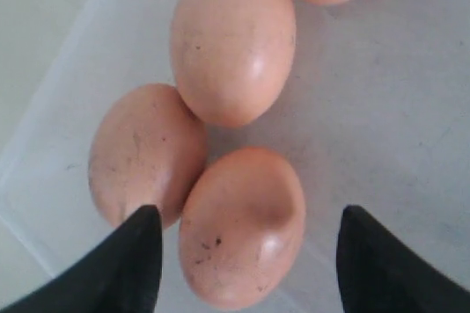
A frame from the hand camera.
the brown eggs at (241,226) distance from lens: 13.2 cm
